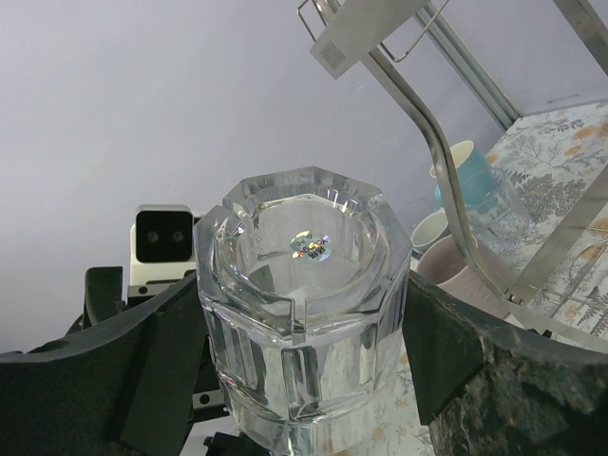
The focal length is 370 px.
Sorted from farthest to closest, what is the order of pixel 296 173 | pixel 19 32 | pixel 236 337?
pixel 19 32 > pixel 296 173 > pixel 236 337

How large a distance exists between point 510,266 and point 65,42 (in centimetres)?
75.3

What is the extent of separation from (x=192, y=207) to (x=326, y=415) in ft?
2.01

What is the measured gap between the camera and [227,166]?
683mm

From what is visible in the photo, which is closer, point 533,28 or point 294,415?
point 294,415

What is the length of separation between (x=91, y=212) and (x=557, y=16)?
2.665 feet

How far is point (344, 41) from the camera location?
0.24m

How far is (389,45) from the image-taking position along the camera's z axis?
722mm

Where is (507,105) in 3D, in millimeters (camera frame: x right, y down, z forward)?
(420, -265, 772)

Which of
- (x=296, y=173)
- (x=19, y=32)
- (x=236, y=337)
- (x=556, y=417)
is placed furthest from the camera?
(x=19, y=32)

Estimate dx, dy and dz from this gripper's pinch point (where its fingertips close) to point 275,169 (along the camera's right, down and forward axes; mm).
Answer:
(-60, -137, 555)

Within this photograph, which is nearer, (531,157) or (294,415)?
(294,415)

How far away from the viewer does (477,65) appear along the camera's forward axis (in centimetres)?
74.2

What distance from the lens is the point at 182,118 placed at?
652 mm

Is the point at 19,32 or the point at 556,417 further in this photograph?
the point at 19,32

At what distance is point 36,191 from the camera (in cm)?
61.6

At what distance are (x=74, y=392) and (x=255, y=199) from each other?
0.07 meters

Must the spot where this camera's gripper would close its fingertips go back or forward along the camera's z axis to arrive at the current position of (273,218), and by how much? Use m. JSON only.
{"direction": "back", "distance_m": 0.032}

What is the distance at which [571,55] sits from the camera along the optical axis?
0.59 metres

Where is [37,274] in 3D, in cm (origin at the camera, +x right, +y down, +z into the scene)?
(-46.7, 7.2, 63.6)

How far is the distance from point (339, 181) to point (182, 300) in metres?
0.06

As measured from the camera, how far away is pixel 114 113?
62.4cm

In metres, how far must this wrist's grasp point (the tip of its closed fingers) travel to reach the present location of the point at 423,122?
0.24

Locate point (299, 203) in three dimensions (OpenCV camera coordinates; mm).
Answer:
(-2, -9, 120)

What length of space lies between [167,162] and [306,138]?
0.26 metres

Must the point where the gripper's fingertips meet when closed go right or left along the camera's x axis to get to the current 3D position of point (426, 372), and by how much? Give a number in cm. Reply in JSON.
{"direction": "right", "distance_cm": 3.7}

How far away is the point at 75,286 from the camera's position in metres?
0.65
